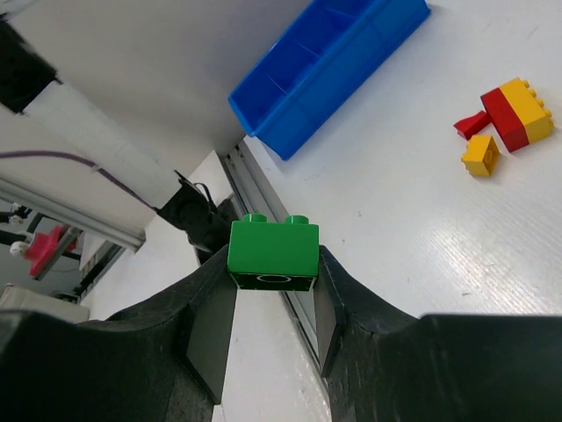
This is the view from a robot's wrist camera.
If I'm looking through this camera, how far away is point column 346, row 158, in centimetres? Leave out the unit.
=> 51.1
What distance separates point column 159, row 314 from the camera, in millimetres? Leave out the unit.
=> 75
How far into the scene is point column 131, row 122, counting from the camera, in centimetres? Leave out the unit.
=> 71.4
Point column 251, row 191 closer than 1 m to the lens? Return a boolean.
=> True
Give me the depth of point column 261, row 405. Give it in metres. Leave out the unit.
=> 0.403
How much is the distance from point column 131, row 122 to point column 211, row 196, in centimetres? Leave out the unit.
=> 23.7
